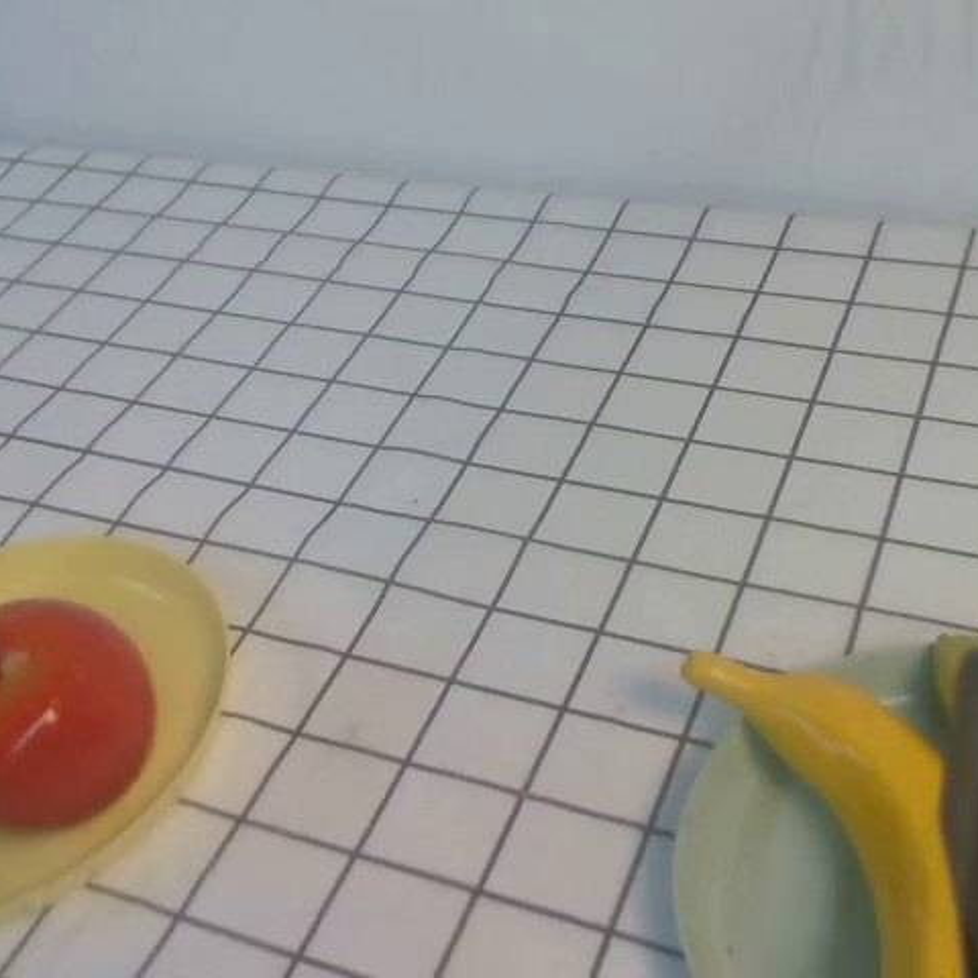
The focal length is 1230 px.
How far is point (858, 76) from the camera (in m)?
0.63
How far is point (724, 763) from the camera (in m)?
0.43
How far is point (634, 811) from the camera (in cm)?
43.9
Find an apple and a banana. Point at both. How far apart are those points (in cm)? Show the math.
Apple: at (39, 687), depth ~ 43.1 cm
Banana: at (832, 732), depth ~ 40.9 cm
Gap in the image plane ~ 27.0 cm
Depth gap = 43.1 - 40.9 = 2.2 cm
Distance = sqrt(gap in the image plane**2 + depth gap**2) = sqrt(27.0**2 + 2.2**2) = 27.1 cm
